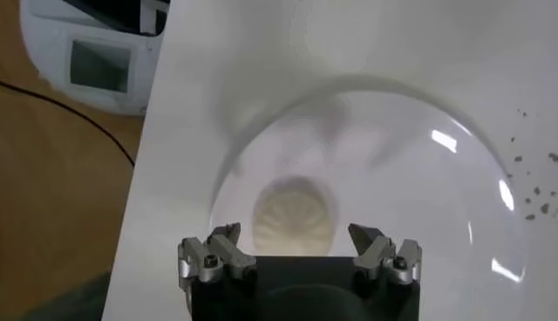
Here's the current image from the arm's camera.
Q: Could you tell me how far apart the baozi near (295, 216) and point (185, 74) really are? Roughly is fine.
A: about 19cm
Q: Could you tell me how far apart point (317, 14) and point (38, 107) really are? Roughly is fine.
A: about 122cm
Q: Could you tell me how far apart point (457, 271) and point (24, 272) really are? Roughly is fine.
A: about 141cm
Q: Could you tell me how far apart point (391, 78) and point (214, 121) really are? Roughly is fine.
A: about 20cm
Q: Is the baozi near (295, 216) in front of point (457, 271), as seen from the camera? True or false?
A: true
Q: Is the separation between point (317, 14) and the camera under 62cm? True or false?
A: true
